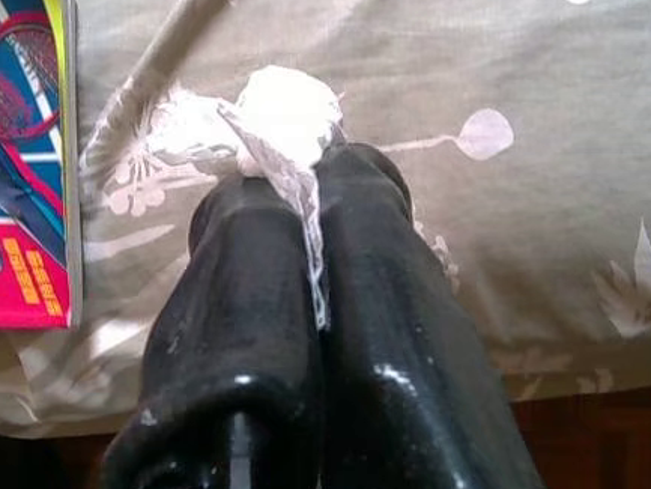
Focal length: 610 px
**Question:** Tell me how far it is between point column 584, row 115 and point column 20, row 66. I need it in mm.
**Answer:** 229

**Question:** Tell me how far into the scene point column 575, row 247 sits, measured from the camera. I need it in mm.
**Answer:** 241

**Question:** How far into the scene is point column 20, row 66, counting from the camera? I need it in mm.
**Answer:** 248

**Question:** how far away is point column 411, row 98 from the camera in this shot
I need it in mm.
**Answer:** 249

**Question:** How far is point column 134, row 134 from where the picture was taken? I need it in mm.
**Answer:** 254

**Question:** So how far is point column 411, row 98 from point column 134, row 134? I need it in mm.
**Answer:** 117

